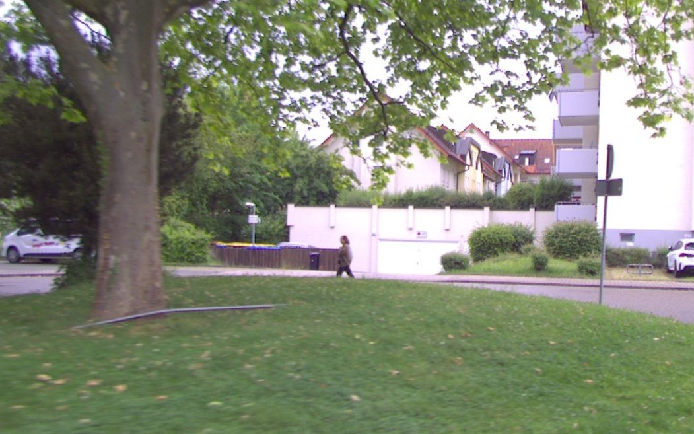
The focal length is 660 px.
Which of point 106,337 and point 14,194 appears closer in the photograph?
point 106,337

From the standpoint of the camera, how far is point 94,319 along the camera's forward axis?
7155 mm

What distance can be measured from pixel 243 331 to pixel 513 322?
3000mm

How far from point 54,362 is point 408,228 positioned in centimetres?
3387

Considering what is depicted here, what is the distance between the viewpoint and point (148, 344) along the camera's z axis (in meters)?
6.02

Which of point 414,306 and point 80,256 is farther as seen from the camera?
point 80,256

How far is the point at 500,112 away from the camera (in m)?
10.5

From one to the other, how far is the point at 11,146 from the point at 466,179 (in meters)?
49.5

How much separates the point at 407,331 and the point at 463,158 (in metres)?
52.6

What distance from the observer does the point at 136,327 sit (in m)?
7.11

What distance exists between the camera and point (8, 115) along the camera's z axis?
48.1 ft

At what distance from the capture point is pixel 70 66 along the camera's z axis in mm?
6920

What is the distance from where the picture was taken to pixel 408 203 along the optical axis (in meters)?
38.4

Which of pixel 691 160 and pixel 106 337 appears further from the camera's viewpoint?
pixel 691 160

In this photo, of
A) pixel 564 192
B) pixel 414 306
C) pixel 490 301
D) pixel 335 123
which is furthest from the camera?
pixel 564 192

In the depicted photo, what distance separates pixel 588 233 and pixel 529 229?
590 cm

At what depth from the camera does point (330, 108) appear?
13.5 metres

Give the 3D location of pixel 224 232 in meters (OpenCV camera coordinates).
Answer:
(-7.99, 1.05, 45.03)

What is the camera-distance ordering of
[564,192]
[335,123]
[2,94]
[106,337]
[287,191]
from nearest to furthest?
[106,337] < [2,94] < [335,123] < [564,192] < [287,191]

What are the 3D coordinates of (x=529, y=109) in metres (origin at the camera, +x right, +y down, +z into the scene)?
(3.01, -1.71, 10.55)

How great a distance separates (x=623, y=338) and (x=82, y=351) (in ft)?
17.5

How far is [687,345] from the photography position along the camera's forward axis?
705 centimetres

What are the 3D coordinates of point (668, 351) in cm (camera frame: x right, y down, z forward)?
(343, 138, 658)
